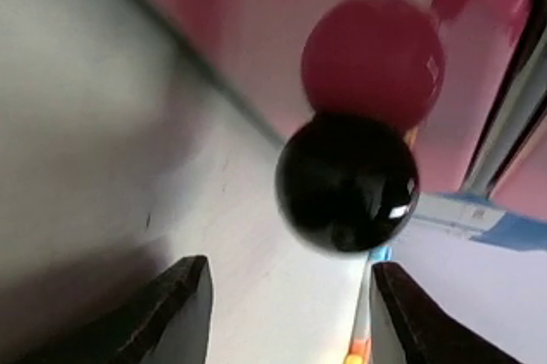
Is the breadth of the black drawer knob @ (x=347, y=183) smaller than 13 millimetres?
No
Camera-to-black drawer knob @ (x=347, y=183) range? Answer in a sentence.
The black drawer knob @ (x=347, y=183) sits 122 millimetres from the camera.
